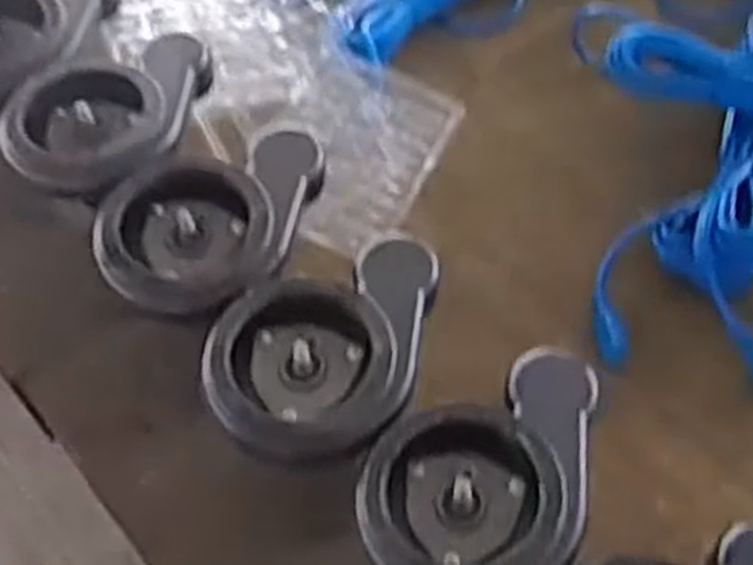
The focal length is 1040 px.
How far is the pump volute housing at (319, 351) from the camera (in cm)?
64.1
